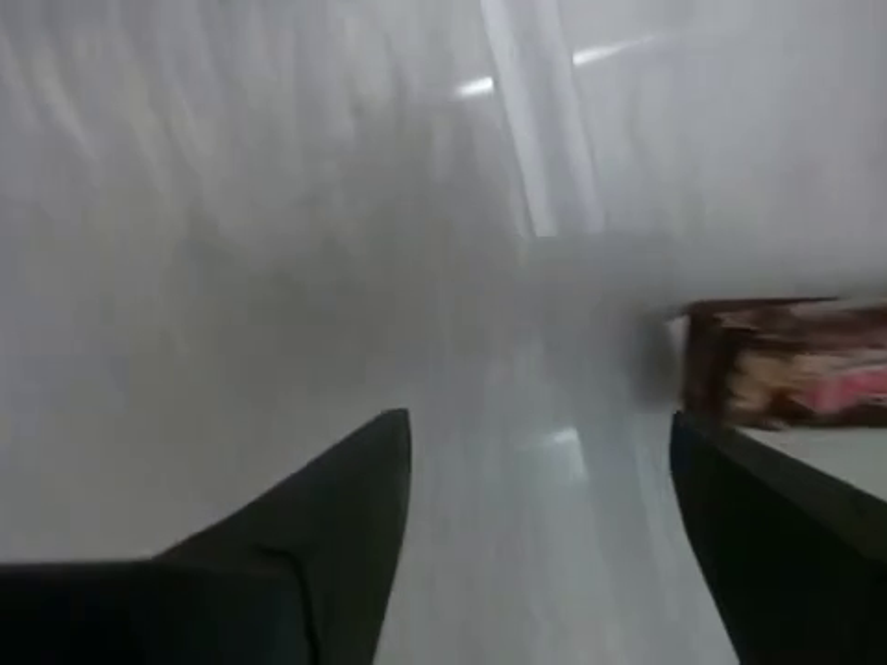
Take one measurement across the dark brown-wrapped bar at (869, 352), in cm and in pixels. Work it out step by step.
Real size ≈ 2.8 cm
Opposite edges: (869, 302), (869, 427)
Size in the image = 427 - 302 = 125 px
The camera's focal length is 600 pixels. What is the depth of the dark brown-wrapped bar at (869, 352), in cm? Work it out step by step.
Distance from the camera = focal length · real size / size in the image = 600 · 2.8 / 125 = 13.4 cm
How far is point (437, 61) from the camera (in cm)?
12.4
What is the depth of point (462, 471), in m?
0.147
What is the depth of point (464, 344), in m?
0.139
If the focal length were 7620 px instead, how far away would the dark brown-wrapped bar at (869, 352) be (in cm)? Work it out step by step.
Distance from the camera = focal length · real size / size in the image = 7620 · 2.8 / 125 = 170.7 cm
